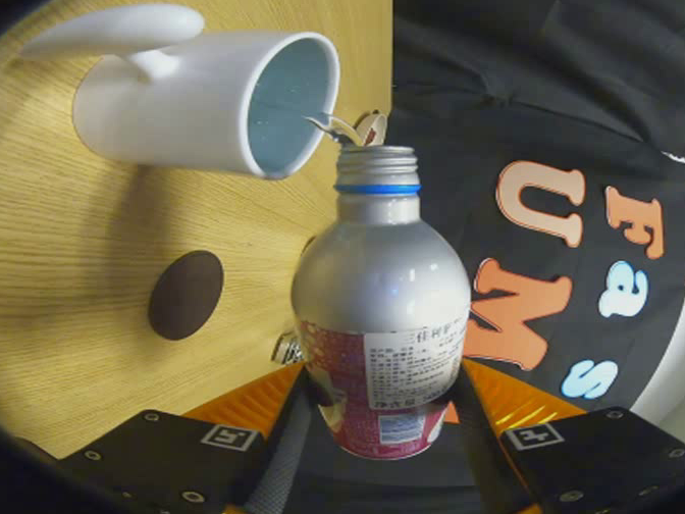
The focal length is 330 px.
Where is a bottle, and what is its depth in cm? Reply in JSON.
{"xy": [381, 294], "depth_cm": 9.5}
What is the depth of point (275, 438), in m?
0.078
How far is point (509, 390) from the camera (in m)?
0.106
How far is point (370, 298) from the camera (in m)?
0.095
